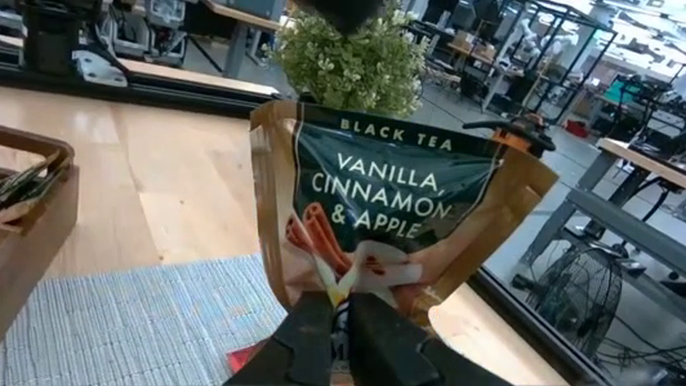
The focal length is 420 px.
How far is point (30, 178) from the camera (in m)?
0.255
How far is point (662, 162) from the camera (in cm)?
206.5
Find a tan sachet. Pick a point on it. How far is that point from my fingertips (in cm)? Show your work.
Where the fingertips would meet: pixel (336, 303), depth ≈ 10.9 cm
Tan sachet: pixel (395, 198), depth ≈ 10.4 cm
Ahead = object depth - fingertip depth = 10.4 - 10.9 = -0.5 cm
Right of the fingertips ≈ 1.4 cm
Down from the fingertips ≈ -2.7 cm
Straight-line distance = √(ahead² + right² + down²) = √((-0.5)² + 1.4² + (-2.7)²) = 3.1 cm
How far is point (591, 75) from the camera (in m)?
4.229
